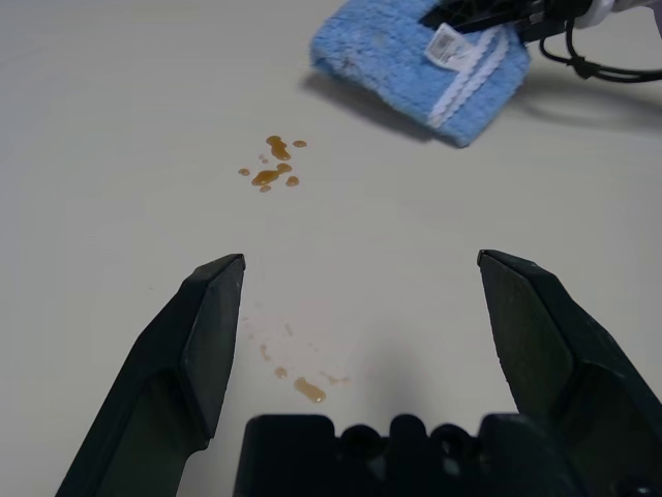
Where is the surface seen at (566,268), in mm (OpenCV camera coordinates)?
(137, 11, 240)

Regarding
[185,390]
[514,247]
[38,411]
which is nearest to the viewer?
[185,390]

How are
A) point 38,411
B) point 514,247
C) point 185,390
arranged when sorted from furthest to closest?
point 514,247, point 38,411, point 185,390

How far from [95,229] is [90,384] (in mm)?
102

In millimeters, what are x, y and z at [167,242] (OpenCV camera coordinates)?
(-95, -4, 233)

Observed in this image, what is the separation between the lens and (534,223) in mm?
268

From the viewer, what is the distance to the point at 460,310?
213mm

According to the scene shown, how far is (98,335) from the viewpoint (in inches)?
7.39

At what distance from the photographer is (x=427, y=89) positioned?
32.5 centimetres

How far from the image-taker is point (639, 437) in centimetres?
6.5

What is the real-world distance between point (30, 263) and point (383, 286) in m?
0.189

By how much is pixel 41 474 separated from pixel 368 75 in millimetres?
318

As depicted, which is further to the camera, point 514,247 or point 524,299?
point 514,247

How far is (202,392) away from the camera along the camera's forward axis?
8.2 cm

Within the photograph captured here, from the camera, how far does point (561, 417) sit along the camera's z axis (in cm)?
8.1

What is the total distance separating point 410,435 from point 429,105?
30.8 cm

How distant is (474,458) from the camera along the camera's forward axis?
0.056 meters

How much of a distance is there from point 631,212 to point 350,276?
0.693 feet

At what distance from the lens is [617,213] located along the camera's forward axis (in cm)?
28.1

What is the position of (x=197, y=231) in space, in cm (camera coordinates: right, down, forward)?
(-8.1, -1.1, 24.1)

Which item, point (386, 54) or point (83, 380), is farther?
point (386, 54)

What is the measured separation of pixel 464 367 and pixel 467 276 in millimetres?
59
